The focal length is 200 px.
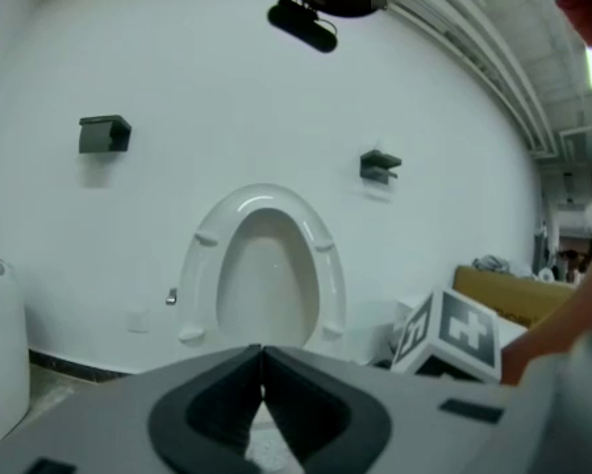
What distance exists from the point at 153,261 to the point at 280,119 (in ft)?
2.35

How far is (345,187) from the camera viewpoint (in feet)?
2.73

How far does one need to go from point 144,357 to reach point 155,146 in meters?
0.80

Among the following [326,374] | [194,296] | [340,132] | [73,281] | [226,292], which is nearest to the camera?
[326,374]

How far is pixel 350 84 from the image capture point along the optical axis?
0.85 m

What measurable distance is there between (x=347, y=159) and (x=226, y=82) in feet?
1.91

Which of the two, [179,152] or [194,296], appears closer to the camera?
[194,296]

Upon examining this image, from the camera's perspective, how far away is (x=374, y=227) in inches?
35.01

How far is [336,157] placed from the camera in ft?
2.69

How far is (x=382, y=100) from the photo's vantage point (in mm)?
922

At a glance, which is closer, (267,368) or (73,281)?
(267,368)

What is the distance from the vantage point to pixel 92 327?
1.522ft

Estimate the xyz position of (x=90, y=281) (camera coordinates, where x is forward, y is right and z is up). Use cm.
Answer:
(47.5, -74.0, -14.5)

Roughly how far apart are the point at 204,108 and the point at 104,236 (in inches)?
23.58

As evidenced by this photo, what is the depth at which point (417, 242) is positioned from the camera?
1.00m

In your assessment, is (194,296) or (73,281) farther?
(73,281)

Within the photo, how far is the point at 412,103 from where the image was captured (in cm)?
100.8

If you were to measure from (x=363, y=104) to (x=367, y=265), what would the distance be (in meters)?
0.75

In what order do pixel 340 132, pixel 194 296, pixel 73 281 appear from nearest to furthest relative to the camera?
pixel 194 296 < pixel 73 281 < pixel 340 132

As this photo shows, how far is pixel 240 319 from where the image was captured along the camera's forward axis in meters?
0.38

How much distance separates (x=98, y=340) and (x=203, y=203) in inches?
27.31

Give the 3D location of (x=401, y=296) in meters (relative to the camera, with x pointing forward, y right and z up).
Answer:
(0.965, 0.552, -0.293)

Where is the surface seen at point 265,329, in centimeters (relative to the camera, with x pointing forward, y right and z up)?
(40.0, -6.3, -20.2)
